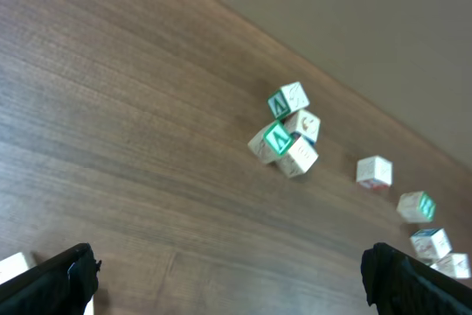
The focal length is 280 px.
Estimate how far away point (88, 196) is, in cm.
22.2
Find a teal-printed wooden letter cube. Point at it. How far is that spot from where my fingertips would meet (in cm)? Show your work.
Where the fingertips would meet: at (231, 258), depth ≈ 9.5 cm
Teal-printed wooden letter cube: at (288, 100), depth ≈ 30.3 cm
Ahead = object depth − fingertip depth = 30.3 − 9.5 = 20.8 cm
Right of the fingertips ≈ 6.0 cm
Down from the fingertips ≈ -9.6 cm
Straight-line distance = √(ahead² + right² + down²) = √(20.8² + 6.0² + (-9.6)²) = 23.7 cm
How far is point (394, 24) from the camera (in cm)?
30.6
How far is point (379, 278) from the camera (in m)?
0.089
